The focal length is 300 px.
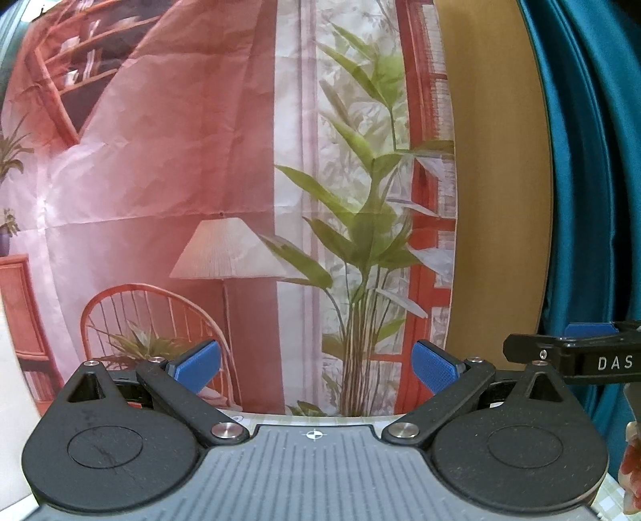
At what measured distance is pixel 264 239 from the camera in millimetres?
592

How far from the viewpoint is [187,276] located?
59.2 centimetres

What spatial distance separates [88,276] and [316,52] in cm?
71.7

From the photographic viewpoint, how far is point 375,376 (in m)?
0.697

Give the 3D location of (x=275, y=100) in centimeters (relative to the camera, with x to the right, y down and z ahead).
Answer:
(-8.0, -34.0, 53.1)

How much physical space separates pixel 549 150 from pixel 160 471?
0.932 m

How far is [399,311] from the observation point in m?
0.657

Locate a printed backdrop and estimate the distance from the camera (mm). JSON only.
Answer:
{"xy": [200, 192], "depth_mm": 554}

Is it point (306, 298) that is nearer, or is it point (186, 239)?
point (186, 239)

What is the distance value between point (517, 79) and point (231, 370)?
3.552ft

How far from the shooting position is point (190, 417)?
0.064 m

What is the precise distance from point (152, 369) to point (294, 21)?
0.708 metres

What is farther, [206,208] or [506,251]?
[506,251]

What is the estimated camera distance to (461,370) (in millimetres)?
93

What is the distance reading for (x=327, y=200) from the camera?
588 mm

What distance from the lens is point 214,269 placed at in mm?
595

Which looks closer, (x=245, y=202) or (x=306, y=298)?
(x=245, y=202)

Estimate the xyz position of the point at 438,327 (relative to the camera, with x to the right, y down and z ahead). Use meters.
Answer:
(0.296, 0.138, 0.670)
